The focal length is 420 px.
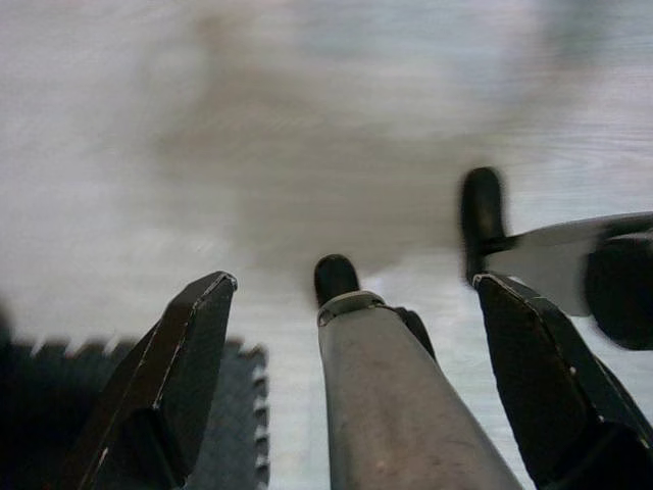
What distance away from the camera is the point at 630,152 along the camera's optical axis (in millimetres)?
583

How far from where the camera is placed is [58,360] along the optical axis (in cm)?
59.1

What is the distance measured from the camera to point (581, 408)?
2.68 inches

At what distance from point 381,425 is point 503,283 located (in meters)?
0.080

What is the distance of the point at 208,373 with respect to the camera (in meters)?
0.089

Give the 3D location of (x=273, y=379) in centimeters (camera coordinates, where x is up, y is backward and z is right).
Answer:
(-19.6, -59.8, -7.9)

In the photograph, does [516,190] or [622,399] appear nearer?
[622,399]

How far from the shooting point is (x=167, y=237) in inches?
22.44

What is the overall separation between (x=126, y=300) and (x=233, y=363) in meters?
0.174

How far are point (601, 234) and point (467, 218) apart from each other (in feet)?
0.771

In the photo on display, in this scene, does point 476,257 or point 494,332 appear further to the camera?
point 476,257

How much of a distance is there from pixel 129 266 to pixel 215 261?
12.1 centimetres

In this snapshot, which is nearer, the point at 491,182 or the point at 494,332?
the point at 494,332

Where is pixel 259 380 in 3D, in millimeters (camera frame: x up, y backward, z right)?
(-197, -597, -100)

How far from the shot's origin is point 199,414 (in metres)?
0.083

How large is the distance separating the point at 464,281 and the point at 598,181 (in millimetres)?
235

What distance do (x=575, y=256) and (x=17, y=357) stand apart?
2.326 ft

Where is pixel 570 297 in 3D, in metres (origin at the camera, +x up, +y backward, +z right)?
(-0.048, -0.365, 0.212)

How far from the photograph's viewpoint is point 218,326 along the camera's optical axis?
100 mm

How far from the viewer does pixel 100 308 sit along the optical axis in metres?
0.580

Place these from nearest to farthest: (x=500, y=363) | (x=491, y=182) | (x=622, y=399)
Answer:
(x=622, y=399)
(x=500, y=363)
(x=491, y=182)

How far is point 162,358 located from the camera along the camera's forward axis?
0.243 feet

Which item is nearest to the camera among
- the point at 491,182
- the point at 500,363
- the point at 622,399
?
the point at 622,399
